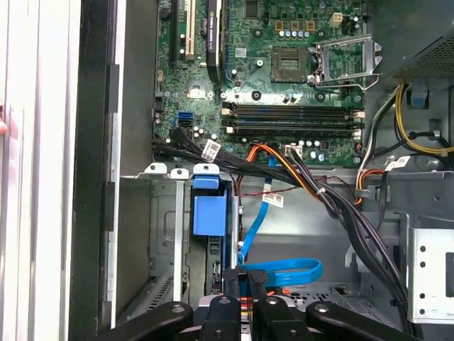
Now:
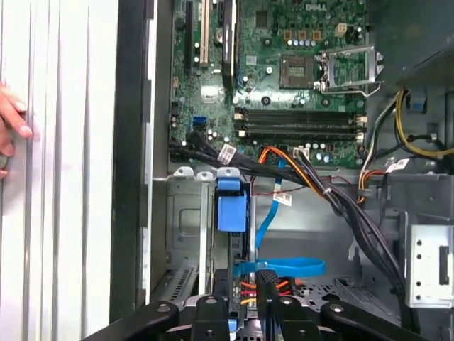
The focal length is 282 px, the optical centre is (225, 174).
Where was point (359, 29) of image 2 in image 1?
[355, 19]
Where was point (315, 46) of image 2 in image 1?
[309, 37]
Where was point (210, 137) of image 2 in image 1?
[196, 134]
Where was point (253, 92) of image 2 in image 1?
[243, 86]
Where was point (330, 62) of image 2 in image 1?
[324, 54]
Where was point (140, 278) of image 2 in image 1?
[105, 289]
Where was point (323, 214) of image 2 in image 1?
[318, 216]
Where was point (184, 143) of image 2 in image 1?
[168, 141]
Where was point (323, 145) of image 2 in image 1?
[317, 143]
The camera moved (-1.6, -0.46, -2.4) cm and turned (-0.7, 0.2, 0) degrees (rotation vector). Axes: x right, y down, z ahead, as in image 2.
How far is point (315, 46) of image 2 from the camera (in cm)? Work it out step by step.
In image 1: (309, 37)
Lens distortion: small
Corrected for the turn = (309, 37) rotated by (0.7, -0.2, 0) degrees = (308, 33)
Shift in y = 33 − 46 = -13 px
Pixels from centre = 33 − 174 = -141 px
Depth = (focal length × move down − pixels from centre × move ahead) ÷ shift = (282 × (-0.46) − (-141) × (-2.4)) ÷ (-13) = (-129.72 − 338.4) ÷ (-13) = -468.12 ÷ (-13) = 36.0 cm
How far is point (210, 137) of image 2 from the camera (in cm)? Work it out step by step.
In image 1: (196, 134)
Lens distortion: small
Corrected for the turn = (196, 134) rotated by (0.7, -0.2, 0) degrees = (195, 130)
Shift in x = 195 − 210 = -15 px
Pixels from centre = 195 − 225 = -30 px
Depth = (focal length × move right − pixels from centre × move ahead) ÷ shift = (282 × (-1.6) − (-30) × (-2.4)) ÷ (-15) = (-451.2 − 72) ÷ (-15) = -523.2 ÷ (-15) = 34.9 cm
